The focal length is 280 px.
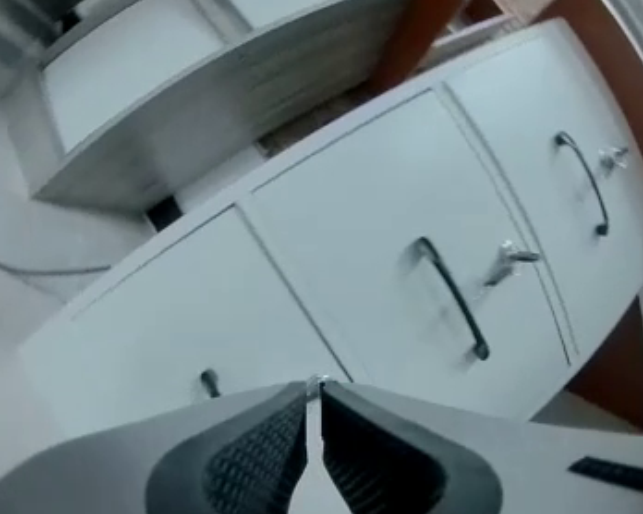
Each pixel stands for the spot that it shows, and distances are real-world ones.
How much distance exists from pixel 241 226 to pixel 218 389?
12.5 cm

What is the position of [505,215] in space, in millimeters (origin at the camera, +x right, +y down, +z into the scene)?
(155, -34, 211)

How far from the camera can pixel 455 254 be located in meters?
0.208

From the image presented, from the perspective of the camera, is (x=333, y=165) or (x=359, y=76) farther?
(x=359, y=76)

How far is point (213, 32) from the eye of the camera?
0.305m

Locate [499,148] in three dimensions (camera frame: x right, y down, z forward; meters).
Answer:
(0.154, -0.092, 0.209)

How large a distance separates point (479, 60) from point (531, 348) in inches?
10.62

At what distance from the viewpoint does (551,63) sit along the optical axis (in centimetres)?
21.3

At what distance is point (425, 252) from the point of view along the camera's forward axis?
0.636 ft

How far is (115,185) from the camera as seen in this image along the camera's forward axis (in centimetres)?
43.4

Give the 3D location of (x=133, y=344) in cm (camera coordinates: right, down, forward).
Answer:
(-14.6, 7.0, 19.0)

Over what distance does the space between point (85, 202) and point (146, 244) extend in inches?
14.76

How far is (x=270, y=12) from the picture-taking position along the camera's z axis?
30.7 cm

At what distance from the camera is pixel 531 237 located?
214 mm

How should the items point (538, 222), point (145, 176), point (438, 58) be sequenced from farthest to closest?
point (438, 58) → point (145, 176) → point (538, 222)

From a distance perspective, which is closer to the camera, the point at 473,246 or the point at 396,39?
the point at 473,246

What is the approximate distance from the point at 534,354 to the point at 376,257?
18.3cm

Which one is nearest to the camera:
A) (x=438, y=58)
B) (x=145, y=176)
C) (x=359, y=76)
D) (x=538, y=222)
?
(x=538, y=222)

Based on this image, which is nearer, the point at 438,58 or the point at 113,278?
the point at 113,278

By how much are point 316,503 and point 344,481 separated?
0.594ft

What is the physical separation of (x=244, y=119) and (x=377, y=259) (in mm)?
468

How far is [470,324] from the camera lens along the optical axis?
0.637 ft

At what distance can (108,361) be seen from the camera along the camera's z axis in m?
0.188
